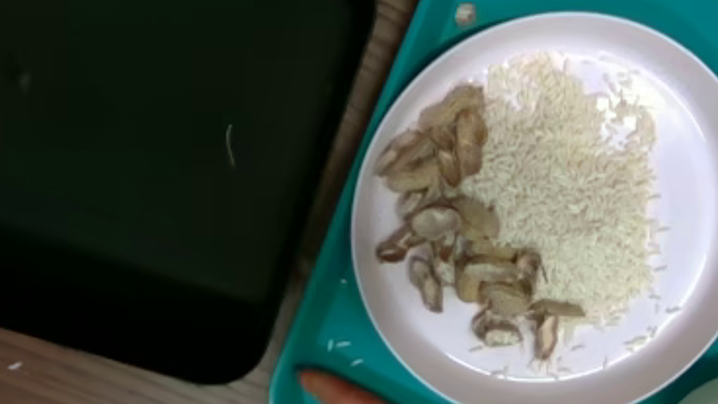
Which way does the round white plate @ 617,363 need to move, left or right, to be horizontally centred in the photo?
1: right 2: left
2
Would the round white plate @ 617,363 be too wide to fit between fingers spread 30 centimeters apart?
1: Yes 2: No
2
